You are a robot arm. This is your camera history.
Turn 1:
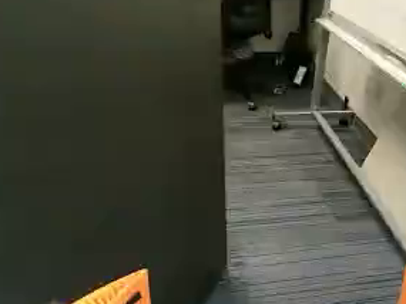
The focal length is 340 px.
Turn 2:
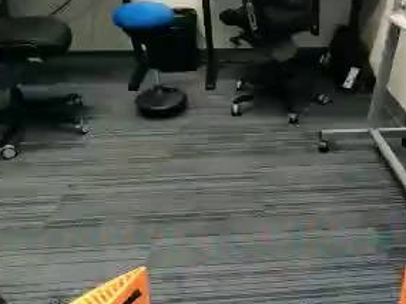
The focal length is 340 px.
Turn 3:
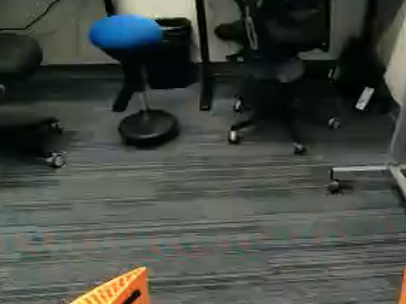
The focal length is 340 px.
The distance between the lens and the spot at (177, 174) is 172.3cm.
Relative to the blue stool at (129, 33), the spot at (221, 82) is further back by 100.2cm.
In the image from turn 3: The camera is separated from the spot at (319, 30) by 165.4cm.
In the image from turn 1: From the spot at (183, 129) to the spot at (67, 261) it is 36.0cm.
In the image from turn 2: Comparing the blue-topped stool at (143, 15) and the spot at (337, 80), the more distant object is the spot at (337, 80).
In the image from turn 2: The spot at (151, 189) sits 164.9cm from the camera.
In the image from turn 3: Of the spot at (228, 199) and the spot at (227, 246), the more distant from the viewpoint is the spot at (228, 199).
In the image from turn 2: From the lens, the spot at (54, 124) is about 228.6cm away.
